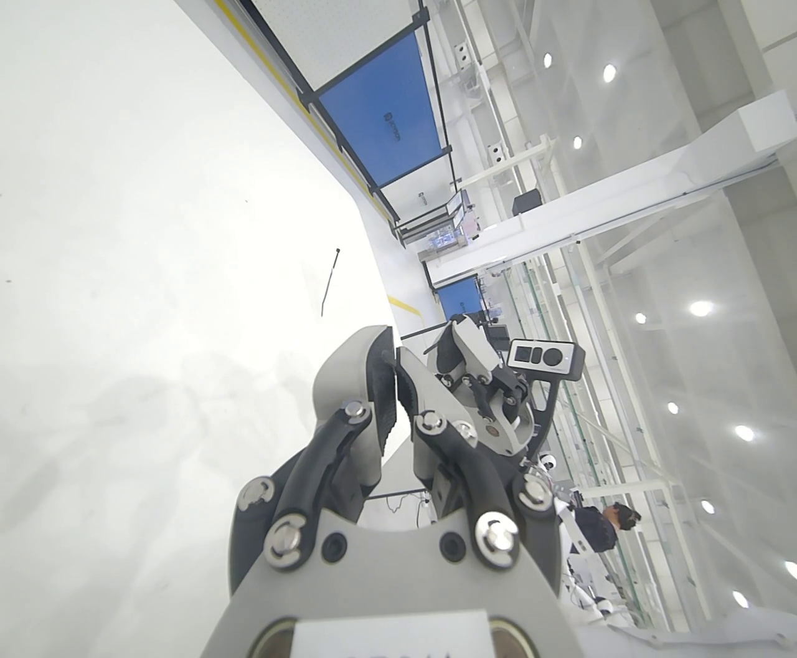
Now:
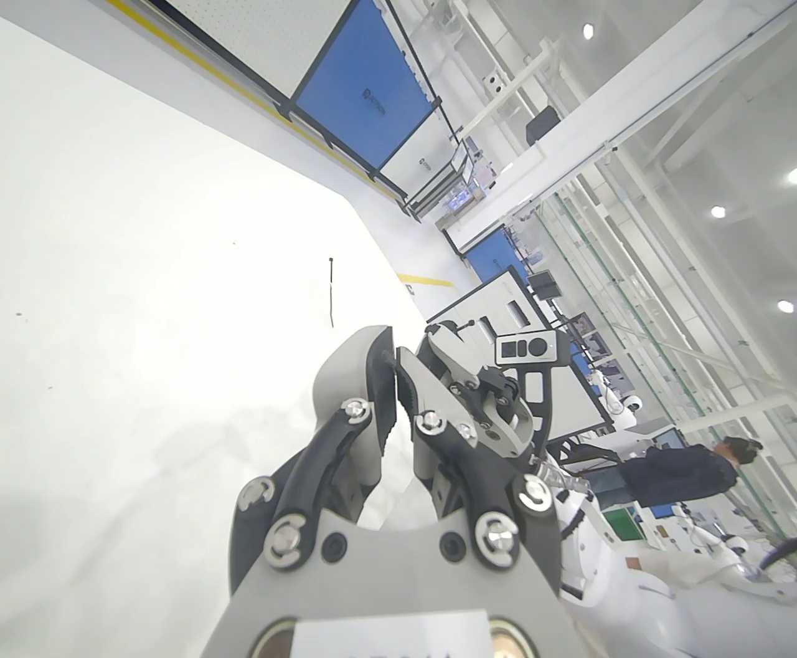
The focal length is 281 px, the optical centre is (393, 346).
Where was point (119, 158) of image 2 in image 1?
[161, 74]
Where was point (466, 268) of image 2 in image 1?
[435, 302]
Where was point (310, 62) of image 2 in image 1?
[344, 68]
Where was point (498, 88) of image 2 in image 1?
[498, 159]
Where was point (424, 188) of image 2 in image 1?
[416, 219]
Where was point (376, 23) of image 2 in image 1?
[413, 61]
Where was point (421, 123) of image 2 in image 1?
[430, 161]
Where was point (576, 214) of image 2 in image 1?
[536, 285]
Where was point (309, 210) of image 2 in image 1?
[322, 199]
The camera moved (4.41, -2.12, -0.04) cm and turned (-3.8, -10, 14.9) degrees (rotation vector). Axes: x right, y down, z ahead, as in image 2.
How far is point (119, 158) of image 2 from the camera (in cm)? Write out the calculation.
In image 1: (161, 74)
Lens distortion: too large to triangulate
Depth by eye ≈ 26.9 cm
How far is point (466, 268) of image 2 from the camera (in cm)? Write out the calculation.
In image 1: (435, 302)
Lens distortion: small
Corrected for the turn = (435, 302) rotated by (3.8, 10, -14.9) degrees = (471, 264)
Parallax in x = 471 - 466 = 5 px, too small to triangulate
Depth by eye ≈ 420.4 cm
